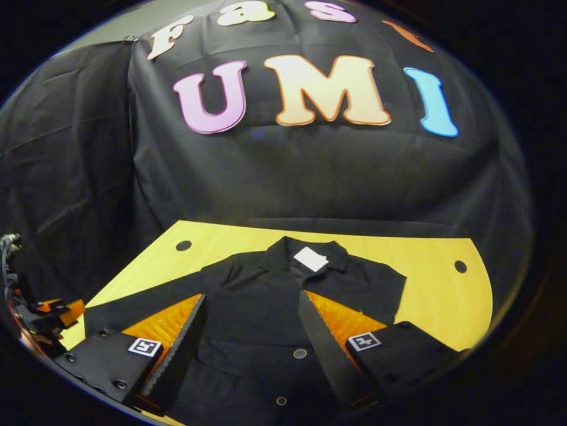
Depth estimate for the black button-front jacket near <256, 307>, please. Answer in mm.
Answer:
Roughly 319 millimeters.
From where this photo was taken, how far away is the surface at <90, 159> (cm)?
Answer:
Around 49.2 centimeters.
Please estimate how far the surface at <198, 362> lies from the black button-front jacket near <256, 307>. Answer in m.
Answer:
Approximately 0.162 meters.
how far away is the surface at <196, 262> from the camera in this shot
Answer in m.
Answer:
Maybe 0.470 meters.
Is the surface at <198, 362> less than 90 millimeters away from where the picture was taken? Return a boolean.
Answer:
False
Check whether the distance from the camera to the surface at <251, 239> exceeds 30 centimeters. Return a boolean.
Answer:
True
